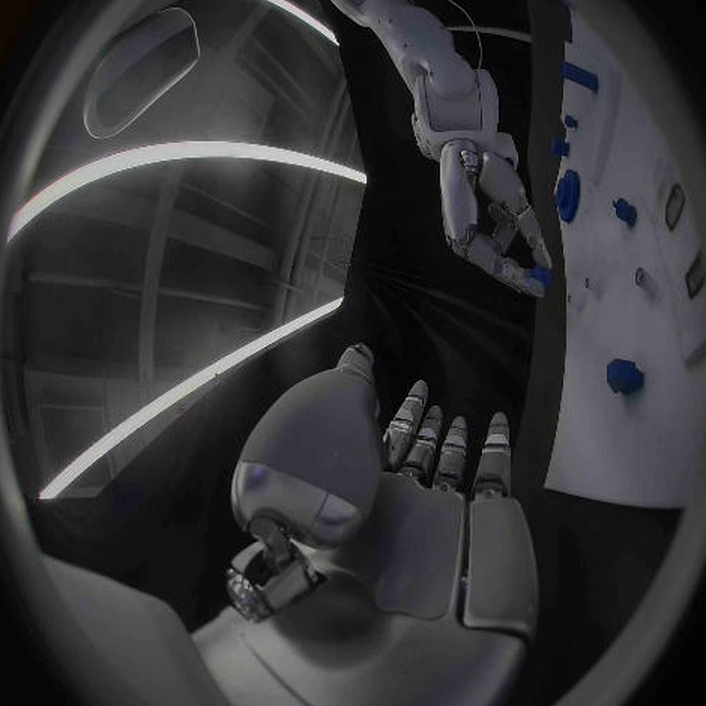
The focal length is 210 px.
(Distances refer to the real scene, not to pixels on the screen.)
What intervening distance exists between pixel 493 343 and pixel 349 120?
9.567 ft

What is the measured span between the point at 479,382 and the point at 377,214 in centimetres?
105.1

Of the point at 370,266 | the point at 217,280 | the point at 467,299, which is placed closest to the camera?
the point at 467,299

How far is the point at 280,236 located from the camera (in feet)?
7.643

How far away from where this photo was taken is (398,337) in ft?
3.532

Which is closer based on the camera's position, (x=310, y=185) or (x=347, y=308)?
(x=347, y=308)

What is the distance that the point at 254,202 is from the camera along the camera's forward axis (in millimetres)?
1932

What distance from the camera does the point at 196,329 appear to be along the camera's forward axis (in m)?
1.837

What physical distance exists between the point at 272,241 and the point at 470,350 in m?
2.348

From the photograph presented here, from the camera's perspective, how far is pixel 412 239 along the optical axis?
112.6cm

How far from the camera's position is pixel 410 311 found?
107.7cm

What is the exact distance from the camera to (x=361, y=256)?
1350 mm

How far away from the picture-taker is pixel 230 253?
1.784m

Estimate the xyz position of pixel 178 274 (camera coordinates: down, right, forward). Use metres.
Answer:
(-0.594, -1.667, 1.498)

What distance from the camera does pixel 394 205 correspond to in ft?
3.891

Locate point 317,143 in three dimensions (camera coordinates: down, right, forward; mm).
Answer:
(-2061, -447, 2022)

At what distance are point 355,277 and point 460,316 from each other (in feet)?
2.367

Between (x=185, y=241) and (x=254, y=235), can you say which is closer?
(x=185, y=241)

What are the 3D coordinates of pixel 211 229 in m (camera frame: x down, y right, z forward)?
(-0.928, -1.341, 1.546)

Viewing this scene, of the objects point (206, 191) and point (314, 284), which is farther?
point (314, 284)

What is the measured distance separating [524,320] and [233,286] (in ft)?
8.197

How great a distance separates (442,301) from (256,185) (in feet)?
7.183

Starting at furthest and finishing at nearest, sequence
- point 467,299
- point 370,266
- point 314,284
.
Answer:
1. point 314,284
2. point 370,266
3. point 467,299
